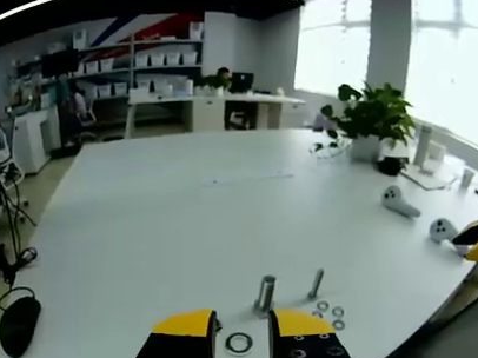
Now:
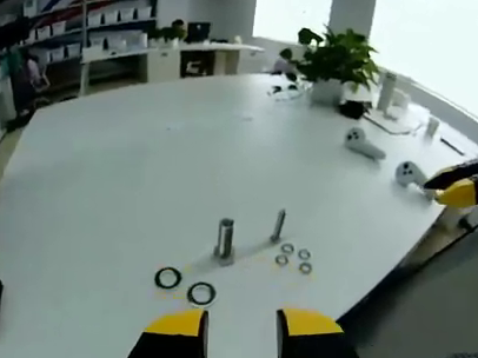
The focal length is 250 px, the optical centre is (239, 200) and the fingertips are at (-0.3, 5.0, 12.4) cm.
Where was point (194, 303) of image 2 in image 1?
[231, 350]
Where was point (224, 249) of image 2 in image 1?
[264, 303]
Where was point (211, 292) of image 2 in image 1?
[248, 342]
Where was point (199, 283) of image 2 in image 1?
[238, 333]
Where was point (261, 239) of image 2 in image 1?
[300, 296]
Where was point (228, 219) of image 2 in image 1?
[271, 276]
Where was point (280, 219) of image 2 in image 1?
[318, 278]
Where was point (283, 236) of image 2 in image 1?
[319, 293]
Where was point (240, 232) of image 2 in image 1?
[280, 288]
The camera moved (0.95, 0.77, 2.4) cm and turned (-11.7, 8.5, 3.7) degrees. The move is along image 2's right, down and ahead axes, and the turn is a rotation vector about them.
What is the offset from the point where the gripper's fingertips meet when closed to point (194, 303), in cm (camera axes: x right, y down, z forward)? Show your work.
Same point in image 1: (231, 350)
Lens distortion: too large to triangulate
Estimated depth ≈ 27.9 cm
Right of the camera ≈ -5.4 cm
Down from the camera ≈ 12.4 cm
From the fingertips = (right, down, depth) − fingertips = (-5.4, 12.4, 27.9) − (-0.3, 5.0, 12.4) = (-5.1, 7.4, 15.5) cm
Between the fingers? no
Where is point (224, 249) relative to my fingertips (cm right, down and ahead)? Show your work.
Same point in image 1: (264, 303)
Lens distortion: small
Corrected for the turn = (264, 303) rotated by (11.7, -8.5, -3.7) degrees = (231, 246)
Shift in x = 231 − 224 = 7 px, too small to triangulate
Estimated depth ≈ 31.4 cm
Right of the camera = (x − centre x) × depth ÷ focal length = (224 − 239) × 31.4 ÷ 250 = -1.9 cm
Down from the camera = (y − centre y) × depth ÷ focal length = (249 − 200) × 31.4 ÷ 250 = 6.2 cm
From the fingertips = (right, down, depth) − fingertips = (-1.9, 6.2, 31.4) − (-0.3, 5.0, 12.4) = (-1.6, 1.2, 19.0) cm
Between the fingers? no
